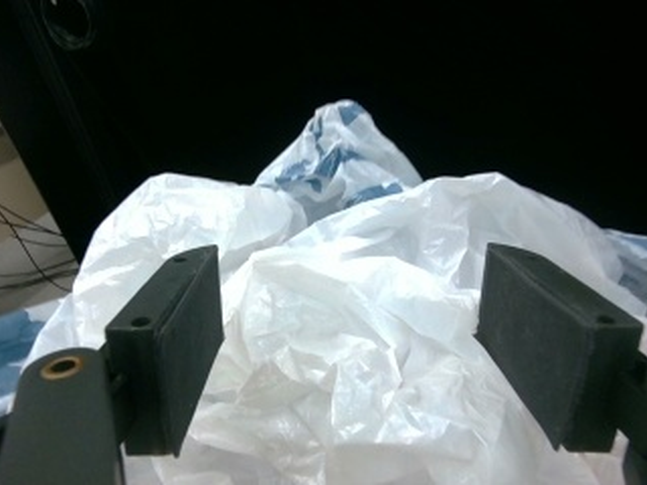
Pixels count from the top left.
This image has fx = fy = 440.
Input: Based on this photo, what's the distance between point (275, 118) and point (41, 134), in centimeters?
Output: about 76.1 cm
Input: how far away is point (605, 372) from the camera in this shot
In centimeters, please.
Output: about 7.1 cm
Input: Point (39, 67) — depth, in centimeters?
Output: about 125.4 cm
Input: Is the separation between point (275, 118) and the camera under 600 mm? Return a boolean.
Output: false
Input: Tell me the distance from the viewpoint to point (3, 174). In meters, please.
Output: about 1.476 m
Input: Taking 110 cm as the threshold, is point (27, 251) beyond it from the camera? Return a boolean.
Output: true
